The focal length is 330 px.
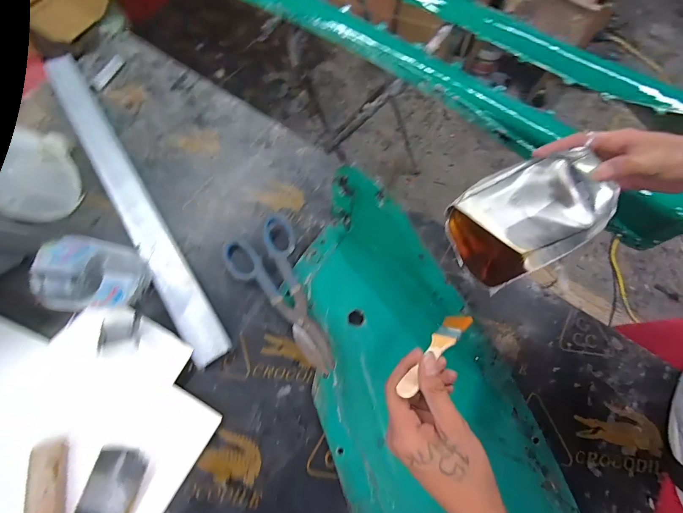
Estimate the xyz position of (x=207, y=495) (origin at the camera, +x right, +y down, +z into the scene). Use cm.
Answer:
(-16.1, 28.6, 39.4)

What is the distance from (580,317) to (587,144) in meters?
0.263

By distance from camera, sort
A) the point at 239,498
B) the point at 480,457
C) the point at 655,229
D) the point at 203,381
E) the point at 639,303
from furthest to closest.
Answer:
the point at 639,303 > the point at 655,229 > the point at 203,381 > the point at 239,498 > the point at 480,457

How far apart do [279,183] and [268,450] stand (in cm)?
40.7

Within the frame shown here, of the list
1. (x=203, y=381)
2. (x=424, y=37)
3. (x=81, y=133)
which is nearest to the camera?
(x=203, y=381)

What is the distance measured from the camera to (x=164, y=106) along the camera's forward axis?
0.651 m

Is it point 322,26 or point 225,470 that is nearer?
point 225,470

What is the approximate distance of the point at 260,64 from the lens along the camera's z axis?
2.062 meters

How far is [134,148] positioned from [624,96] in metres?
1.134

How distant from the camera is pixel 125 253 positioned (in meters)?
0.458

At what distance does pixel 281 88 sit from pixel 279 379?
71.83 inches

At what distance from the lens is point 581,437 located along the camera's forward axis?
43.2cm

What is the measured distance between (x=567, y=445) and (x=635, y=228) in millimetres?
618

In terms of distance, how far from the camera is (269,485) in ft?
1.330

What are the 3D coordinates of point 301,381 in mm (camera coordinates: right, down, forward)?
(-55, 172, 453)

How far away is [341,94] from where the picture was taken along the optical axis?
6.221ft

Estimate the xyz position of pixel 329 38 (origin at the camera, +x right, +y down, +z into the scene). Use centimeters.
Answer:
(-3.4, -59.0, 89.1)

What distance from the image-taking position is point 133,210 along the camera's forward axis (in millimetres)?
533

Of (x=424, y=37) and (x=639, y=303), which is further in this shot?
(x=639, y=303)

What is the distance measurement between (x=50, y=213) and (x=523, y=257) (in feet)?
2.375

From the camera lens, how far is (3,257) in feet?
1.365

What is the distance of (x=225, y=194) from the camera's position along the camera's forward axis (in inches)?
22.28

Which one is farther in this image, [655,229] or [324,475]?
[655,229]
